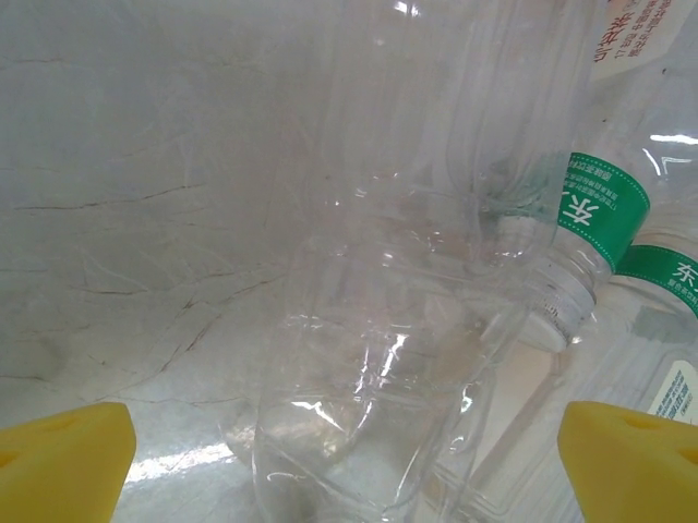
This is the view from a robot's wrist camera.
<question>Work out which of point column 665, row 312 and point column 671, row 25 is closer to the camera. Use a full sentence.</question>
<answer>Of point column 665, row 312 and point column 671, row 25, the shallower in depth is point column 671, row 25.</answer>
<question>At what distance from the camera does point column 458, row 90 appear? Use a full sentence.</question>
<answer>The distance between the lens and point column 458, row 90 is 0.158 m.</answer>
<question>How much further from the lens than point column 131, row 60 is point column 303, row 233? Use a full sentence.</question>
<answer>The range offset of point column 303, row 233 beyond point column 131, row 60 is 0.026 m.</answer>
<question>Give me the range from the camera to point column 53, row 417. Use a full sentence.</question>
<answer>Point column 53, row 417 appears at a camera distance of 0.081 m.</answer>
